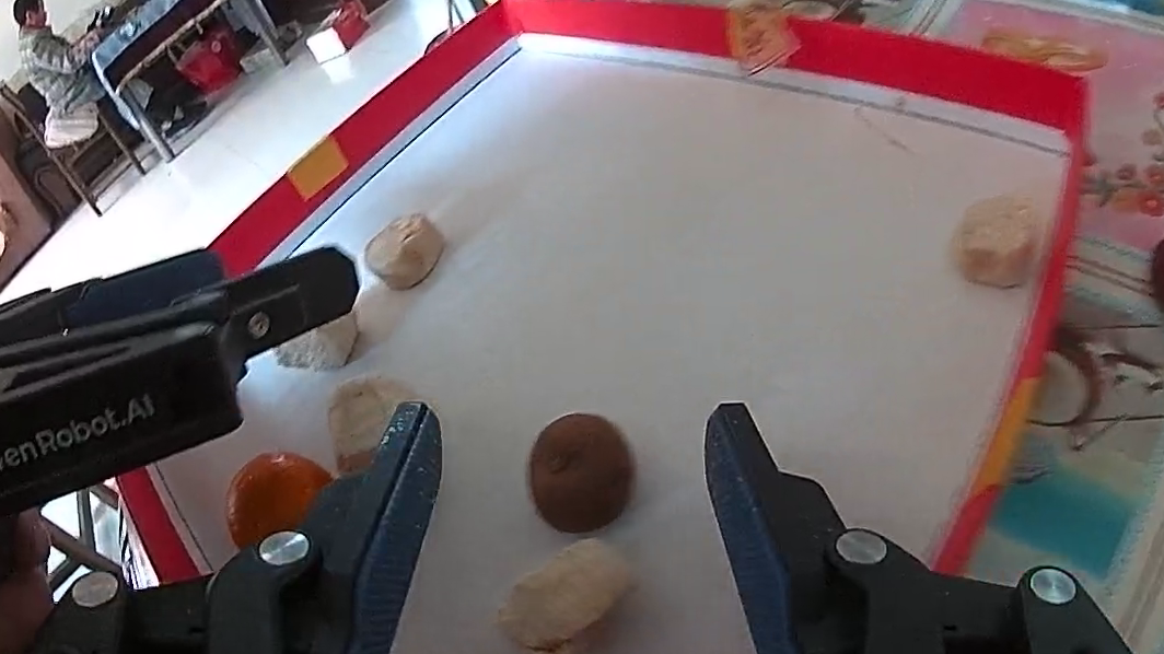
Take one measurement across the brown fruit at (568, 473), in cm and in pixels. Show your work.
Actual size: about 2.2 cm
Endpoints: (527, 473), (632, 473)
Apparent size = 632 - 527 = 105 px
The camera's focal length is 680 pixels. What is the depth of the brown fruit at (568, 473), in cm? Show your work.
Depth = focal length * actual size / apparent size = 680 * 2.2 / 105 = 14.2 cm
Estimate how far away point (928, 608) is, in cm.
6.1
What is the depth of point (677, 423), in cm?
15.8
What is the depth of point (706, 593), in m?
0.125
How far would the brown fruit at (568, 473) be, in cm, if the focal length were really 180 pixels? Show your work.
Depth = focal length * actual size / apparent size = 180 * 2.2 / 105 = 3.8 cm
